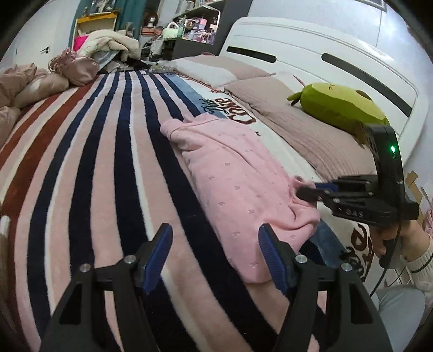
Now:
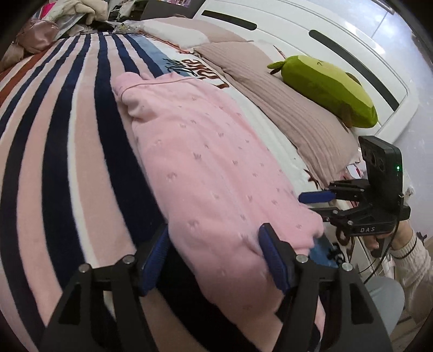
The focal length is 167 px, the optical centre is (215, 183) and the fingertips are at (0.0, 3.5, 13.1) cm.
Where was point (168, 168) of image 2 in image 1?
[211, 186]
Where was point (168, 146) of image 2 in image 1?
[208, 169]
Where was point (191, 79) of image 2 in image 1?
[223, 119]
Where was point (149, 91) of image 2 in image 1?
[191, 132]
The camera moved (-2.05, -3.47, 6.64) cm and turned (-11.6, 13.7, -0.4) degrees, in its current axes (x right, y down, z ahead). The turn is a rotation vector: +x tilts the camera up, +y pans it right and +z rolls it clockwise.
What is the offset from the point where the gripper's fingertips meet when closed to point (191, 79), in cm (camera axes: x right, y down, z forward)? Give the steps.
Match in image 1: (223, 119)
Lens distortion: too large to triangulate
Estimated depth ≈ 19.9 cm
Right of the camera ≈ -3.4 cm
Down from the camera ≈ -14.7 cm
From the fingertips = (right, down, depth) - fingertips = (-3.4, -14.7, 19.9) - (0.0, 3.5, 13.1) = (-3.4, -18.2, 6.8) cm
If I closed now, would that point be between the fingertips? no
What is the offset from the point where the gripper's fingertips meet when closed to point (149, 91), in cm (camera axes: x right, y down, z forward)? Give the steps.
Match in image 1: (191, 132)
Lens distortion: too large to triangulate
Estimated depth ≈ 15.8 cm
Right of the camera ≈ -7.5 cm
Down from the camera ≈ -10.5 cm
From the fingertips = (right, down, depth) - fingertips = (-7.5, -10.5, 15.8) - (0.0, 3.5, 13.1) = (-7.5, -14.0, 2.7) cm
If I closed now, would that point be between the fingertips? no
